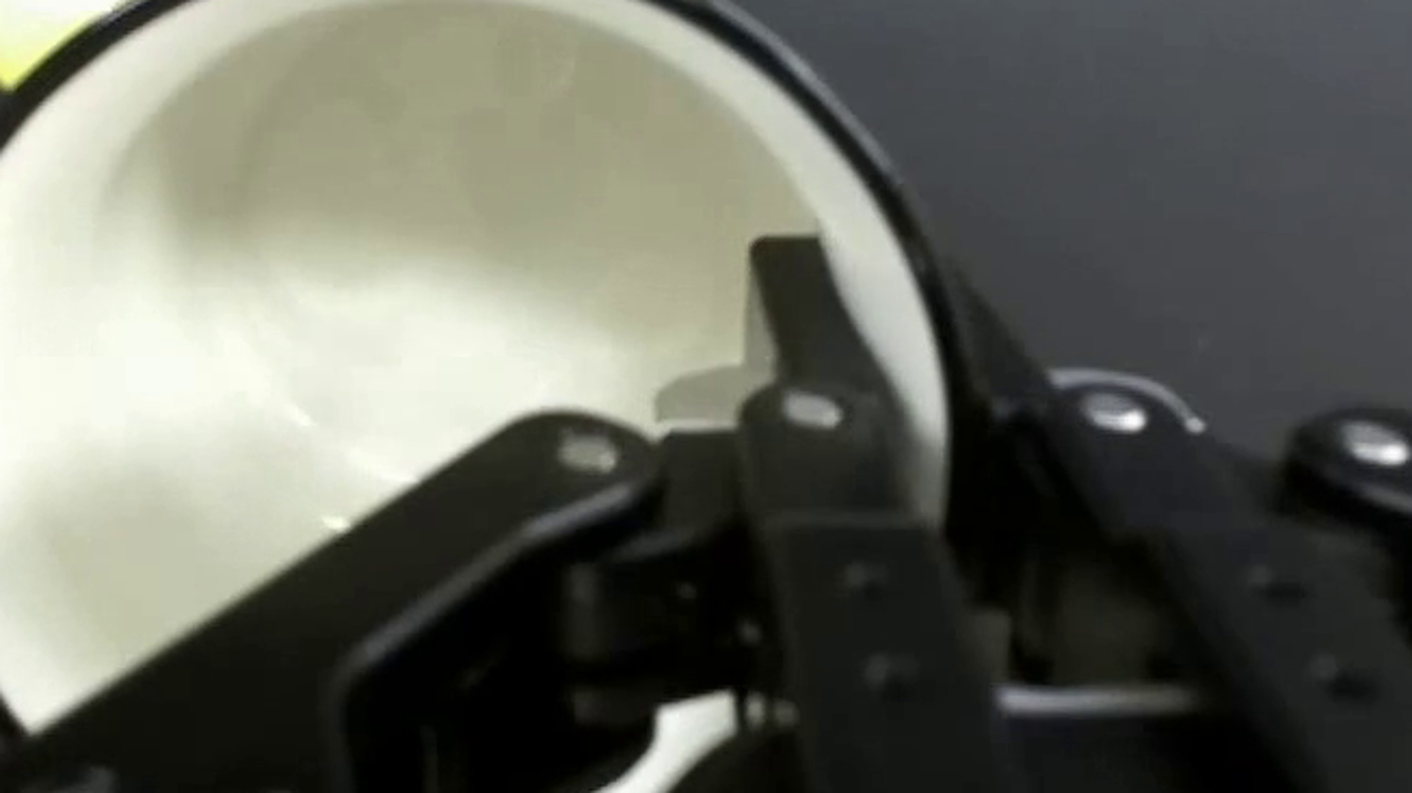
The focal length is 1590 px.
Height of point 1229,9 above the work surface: 0 centimeters
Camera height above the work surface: 28 centimeters
